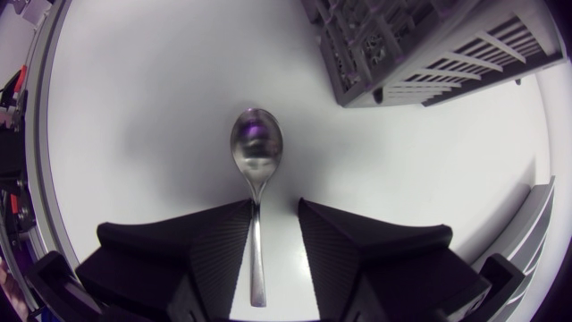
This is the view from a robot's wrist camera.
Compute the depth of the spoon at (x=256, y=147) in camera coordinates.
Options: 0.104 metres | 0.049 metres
0.104 metres
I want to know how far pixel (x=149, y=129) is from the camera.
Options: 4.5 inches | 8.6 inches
4.5 inches
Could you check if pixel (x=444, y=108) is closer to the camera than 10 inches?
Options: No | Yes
Yes
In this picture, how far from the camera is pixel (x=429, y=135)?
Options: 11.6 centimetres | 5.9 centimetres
11.6 centimetres
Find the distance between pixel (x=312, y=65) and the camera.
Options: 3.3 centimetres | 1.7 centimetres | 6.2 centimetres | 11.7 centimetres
11.7 centimetres
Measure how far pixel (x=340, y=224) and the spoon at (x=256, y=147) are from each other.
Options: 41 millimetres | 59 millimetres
59 millimetres
